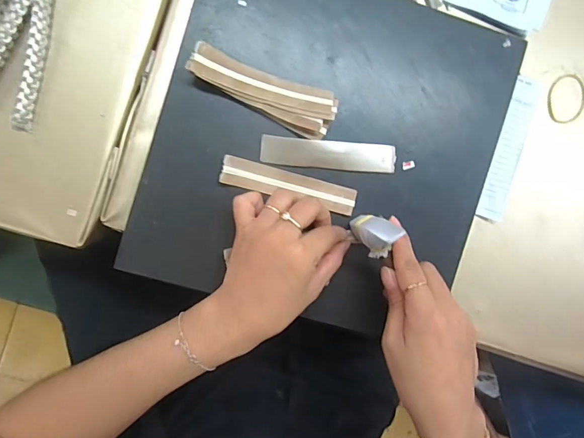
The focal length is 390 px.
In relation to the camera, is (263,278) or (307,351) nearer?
(263,278)

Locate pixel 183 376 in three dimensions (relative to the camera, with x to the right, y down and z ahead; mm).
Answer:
(-83, 121, 302)

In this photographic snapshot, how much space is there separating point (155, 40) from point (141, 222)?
6.56 inches

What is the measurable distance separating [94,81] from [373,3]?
0.844 ft

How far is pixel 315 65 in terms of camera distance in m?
0.346

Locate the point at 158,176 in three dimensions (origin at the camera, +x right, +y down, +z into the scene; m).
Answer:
(-0.116, -0.037, 0.343)

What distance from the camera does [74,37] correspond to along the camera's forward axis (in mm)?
344

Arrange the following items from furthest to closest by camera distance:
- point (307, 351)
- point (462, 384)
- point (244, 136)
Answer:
point (307, 351) → point (244, 136) → point (462, 384)

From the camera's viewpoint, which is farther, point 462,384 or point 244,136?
point 244,136

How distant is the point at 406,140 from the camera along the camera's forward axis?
0.357 m

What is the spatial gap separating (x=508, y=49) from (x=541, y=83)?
0.058 meters

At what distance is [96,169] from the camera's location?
35.5cm

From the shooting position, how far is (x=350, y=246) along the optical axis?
1.156ft

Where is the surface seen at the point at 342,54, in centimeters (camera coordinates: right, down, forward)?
(4.5, -14.7, 34.8)

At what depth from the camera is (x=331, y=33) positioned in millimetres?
346

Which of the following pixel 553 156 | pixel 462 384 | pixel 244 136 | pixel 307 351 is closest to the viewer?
pixel 462 384

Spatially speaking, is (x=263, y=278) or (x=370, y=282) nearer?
(x=263, y=278)

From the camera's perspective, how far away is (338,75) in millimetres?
349

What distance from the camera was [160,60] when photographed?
0.365 m

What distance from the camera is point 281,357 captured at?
483mm

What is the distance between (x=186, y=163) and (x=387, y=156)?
18.1 cm

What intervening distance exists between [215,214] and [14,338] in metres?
1.020

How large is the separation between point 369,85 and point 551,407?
54.7 centimetres
